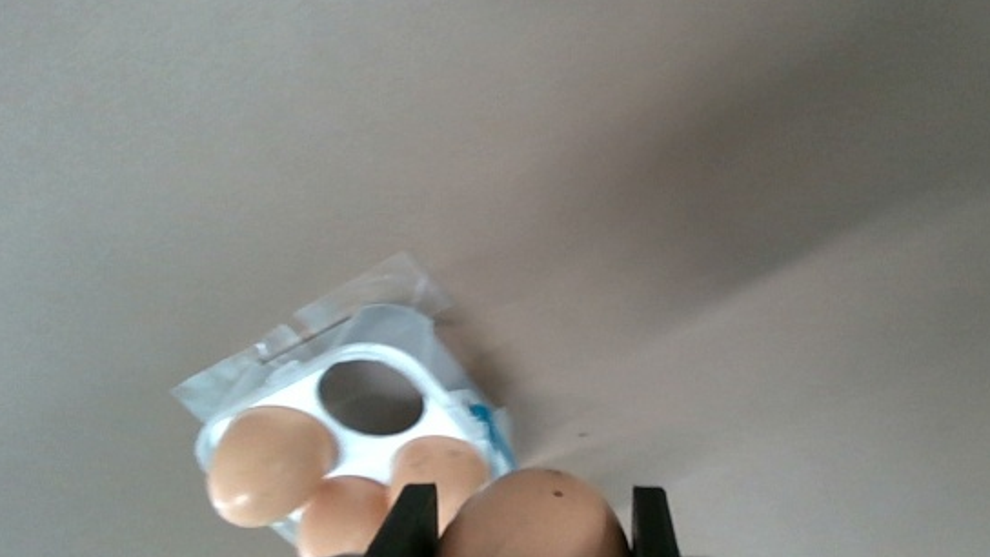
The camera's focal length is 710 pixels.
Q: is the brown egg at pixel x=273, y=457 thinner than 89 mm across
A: Yes.
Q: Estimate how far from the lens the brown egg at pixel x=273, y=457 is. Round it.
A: Somewhere near 10 in.
